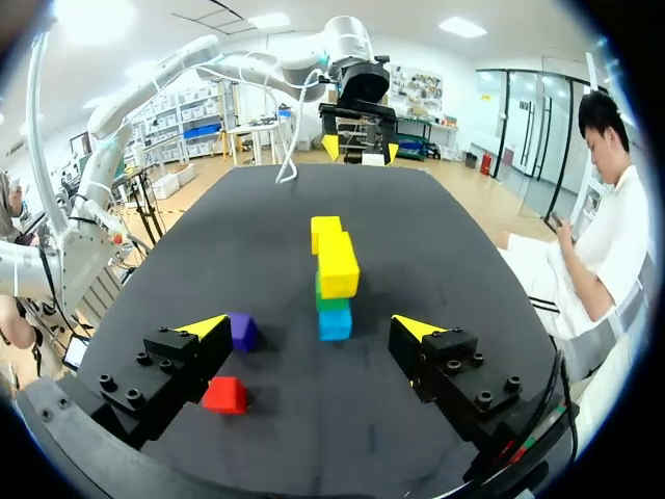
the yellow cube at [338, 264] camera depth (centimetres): 18.3
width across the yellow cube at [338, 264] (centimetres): 3.3
